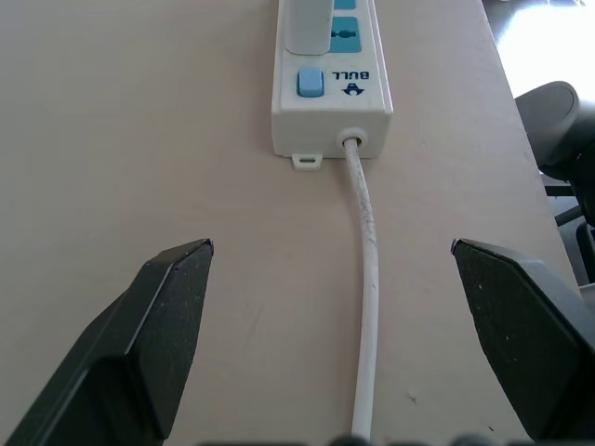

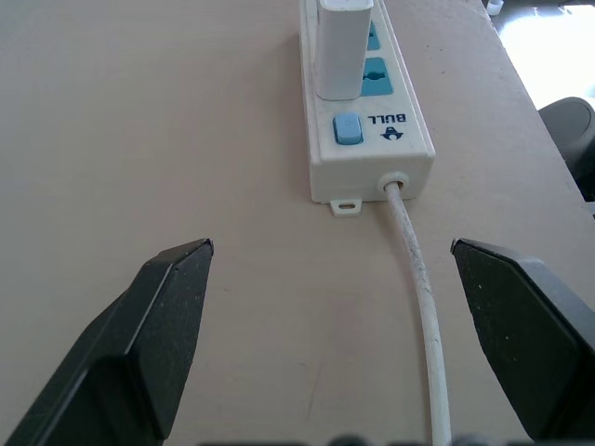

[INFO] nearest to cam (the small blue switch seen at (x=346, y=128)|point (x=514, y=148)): The small blue switch seen at (x=346, y=128)
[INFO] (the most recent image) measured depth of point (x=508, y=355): 0.08 m
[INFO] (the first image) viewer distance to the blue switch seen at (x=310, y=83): 0.17 m
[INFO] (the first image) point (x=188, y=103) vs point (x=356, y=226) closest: Point (x=356, y=226)
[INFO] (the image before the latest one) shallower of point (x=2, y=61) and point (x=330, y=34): Point (x=330, y=34)
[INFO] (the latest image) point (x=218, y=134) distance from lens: 0.22 m
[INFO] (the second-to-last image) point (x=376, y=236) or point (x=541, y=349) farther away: Point (x=376, y=236)
